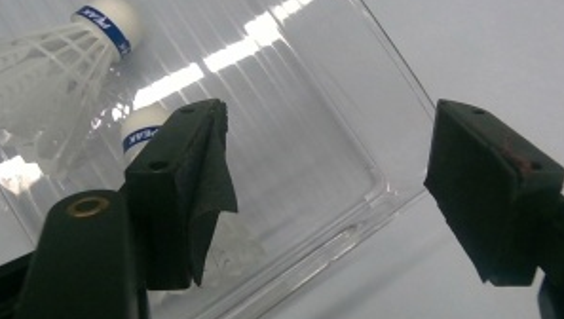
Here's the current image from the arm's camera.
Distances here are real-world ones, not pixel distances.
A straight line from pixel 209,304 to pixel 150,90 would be 11 centimetres long.
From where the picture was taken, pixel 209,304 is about 19 centimetres away.
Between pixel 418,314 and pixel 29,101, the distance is 19 centimetres.
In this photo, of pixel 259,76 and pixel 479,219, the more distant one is pixel 259,76.
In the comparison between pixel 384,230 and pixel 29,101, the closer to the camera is pixel 29,101.
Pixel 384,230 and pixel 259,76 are 10 centimetres apart.
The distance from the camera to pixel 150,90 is 21 centimetres.
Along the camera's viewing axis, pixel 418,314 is 20 centimetres out.
